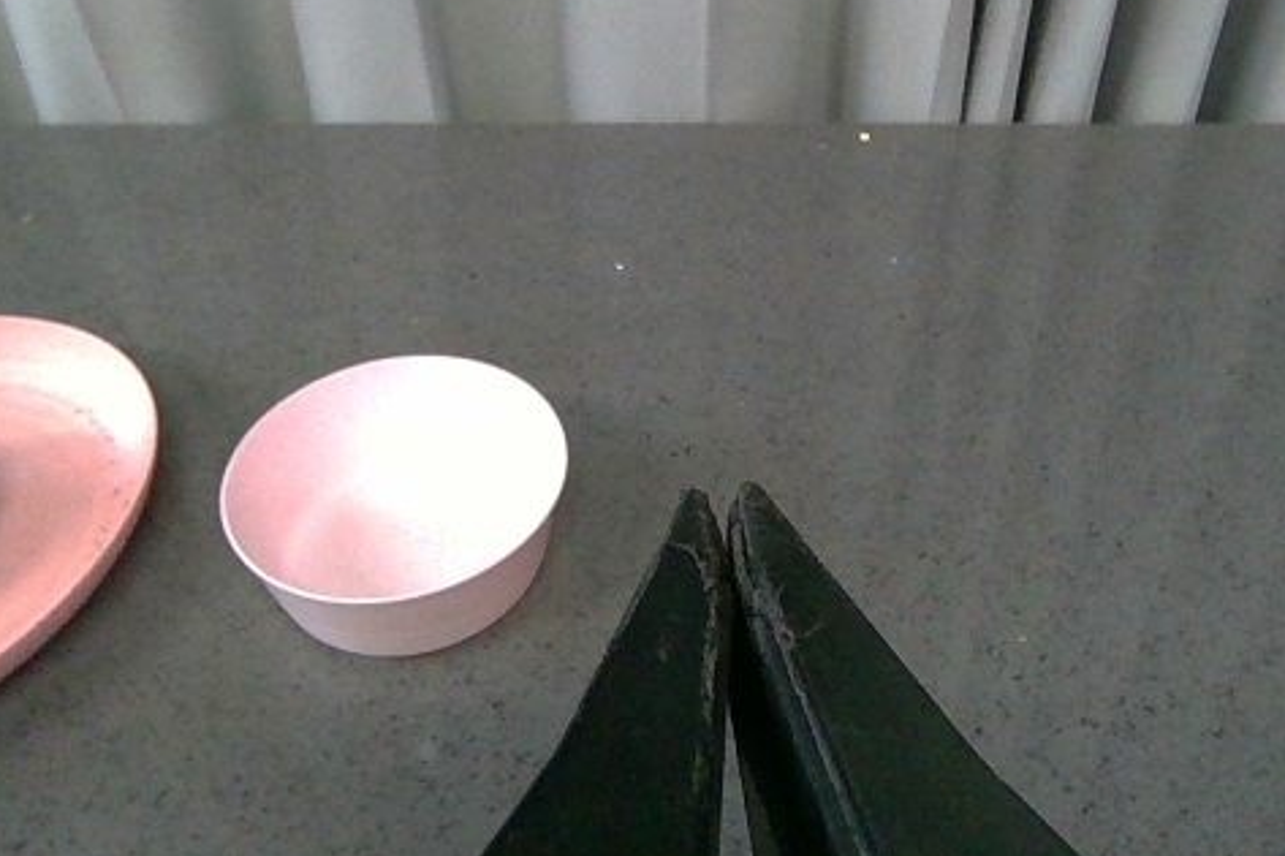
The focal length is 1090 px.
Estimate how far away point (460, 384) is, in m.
0.43
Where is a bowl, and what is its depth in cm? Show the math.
Position in the image: (392, 493)
Opposite edges: (221, 505), (555, 505)
Size in the image = 555 - 221 = 334 px
Actual size ≈ 11.7 cm
Depth = focal length * actual size / size in the image = 1090 * 11.7 / 334 = 38.2 cm
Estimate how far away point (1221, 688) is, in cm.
35.2
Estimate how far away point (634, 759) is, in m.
0.07
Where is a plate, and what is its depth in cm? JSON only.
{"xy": [47, 411], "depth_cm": 46.4}
